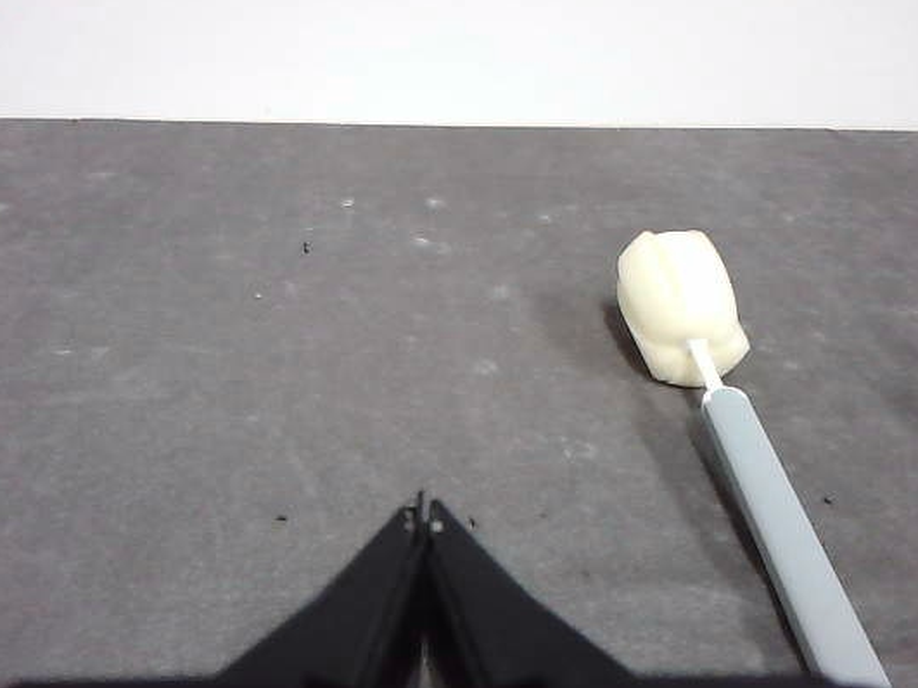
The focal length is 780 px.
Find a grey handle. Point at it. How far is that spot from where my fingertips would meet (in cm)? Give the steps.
Where the fingertips would meet: pixel (429, 556), depth: about 12.3 cm
Grey handle: pixel (834, 642), depth: about 24.3 cm
Ahead = object depth - fingertip depth = 24.3 - 12.3 = 12.0 cm
Right of the fingertips: about 12.6 cm
Down from the fingertips: about 5.5 cm
Distance = sqrt(ahead^2 + right^2 + down^2) = sqrt(12.0^2 + 12.6^2 + 5.5^2) = 18.2 cm
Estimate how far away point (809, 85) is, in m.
0.75
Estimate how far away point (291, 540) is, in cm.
28.8
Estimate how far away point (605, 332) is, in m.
0.43
